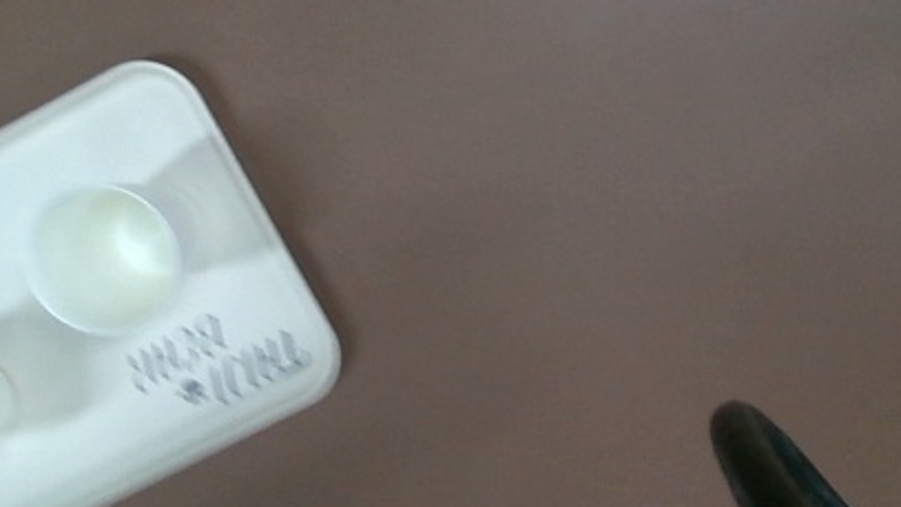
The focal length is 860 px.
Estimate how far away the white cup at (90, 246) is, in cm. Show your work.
True size ≈ 8.9 cm
Endpoints: (50, 206), (157, 313)
Size in pixels = √((157 − 50)² + (313 − 206)²) = 151 px
Distance from the camera = focal length × true size ÷ size in pixels = 860 × 8.9 ÷ 151 = 50.7 cm
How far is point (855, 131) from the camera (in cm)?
49.7
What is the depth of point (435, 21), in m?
0.48
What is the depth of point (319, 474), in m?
0.53
